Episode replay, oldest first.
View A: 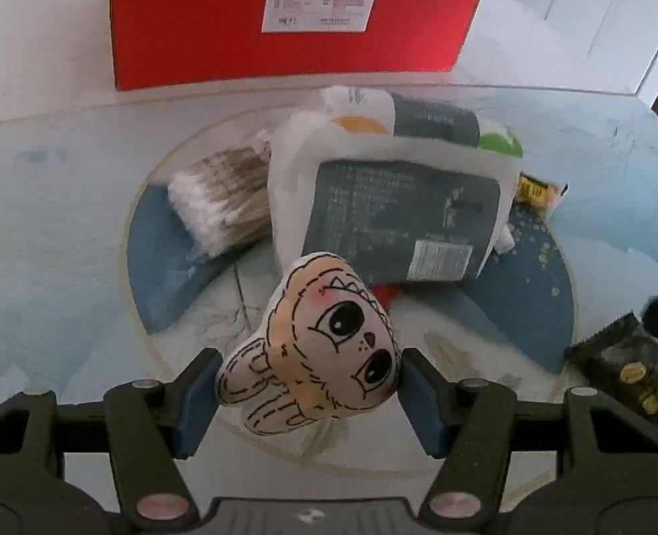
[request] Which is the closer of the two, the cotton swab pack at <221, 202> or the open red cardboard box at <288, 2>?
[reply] the cotton swab pack
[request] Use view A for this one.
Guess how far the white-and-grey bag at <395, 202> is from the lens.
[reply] 20.8 cm
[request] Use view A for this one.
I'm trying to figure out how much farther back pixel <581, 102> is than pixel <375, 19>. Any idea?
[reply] 9.9 cm
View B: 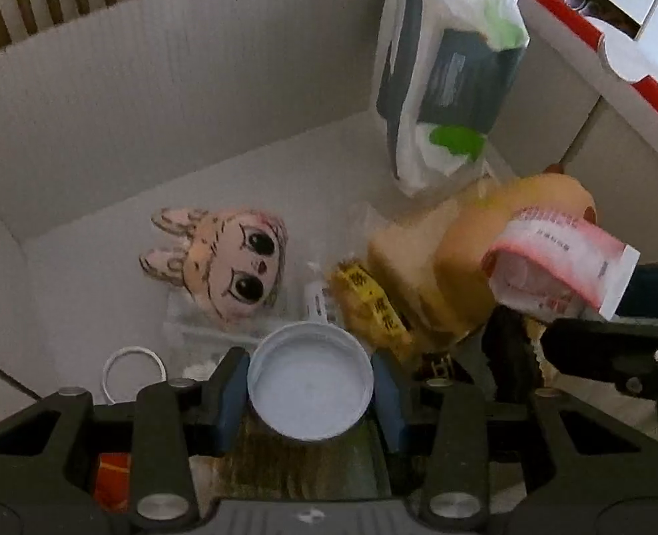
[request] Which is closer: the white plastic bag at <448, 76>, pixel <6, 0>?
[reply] the white plastic bag at <448, 76>
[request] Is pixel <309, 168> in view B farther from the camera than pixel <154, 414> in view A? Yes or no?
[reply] yes
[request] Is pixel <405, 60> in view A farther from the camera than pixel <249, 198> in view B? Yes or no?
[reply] yes
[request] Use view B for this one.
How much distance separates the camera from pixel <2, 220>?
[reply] 19.9 cm
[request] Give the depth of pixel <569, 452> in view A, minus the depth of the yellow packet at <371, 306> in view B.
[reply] -11.6 cm
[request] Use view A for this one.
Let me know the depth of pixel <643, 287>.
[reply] 27.8 cm
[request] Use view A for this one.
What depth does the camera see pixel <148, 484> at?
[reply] 6.5 cm
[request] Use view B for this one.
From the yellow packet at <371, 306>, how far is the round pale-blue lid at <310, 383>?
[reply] 4.9 cm
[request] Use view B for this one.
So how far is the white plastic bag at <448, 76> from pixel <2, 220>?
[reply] 21.2 cm
